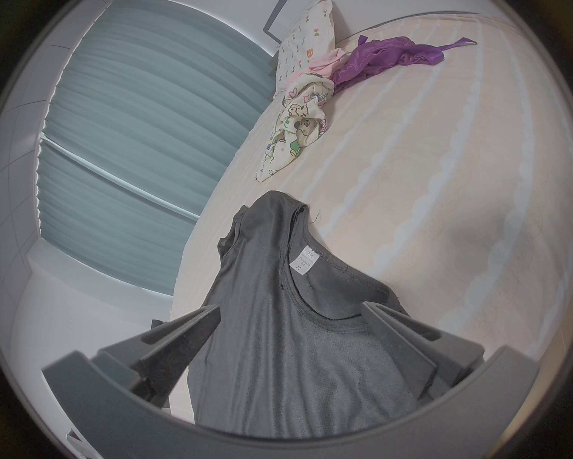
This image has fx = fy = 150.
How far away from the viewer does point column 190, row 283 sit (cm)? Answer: Estimated at 64.2 cm.
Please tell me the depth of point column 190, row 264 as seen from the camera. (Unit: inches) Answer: Point column 190, row 264 sits about 32.0 in away.
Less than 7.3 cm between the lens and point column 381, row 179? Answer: No.
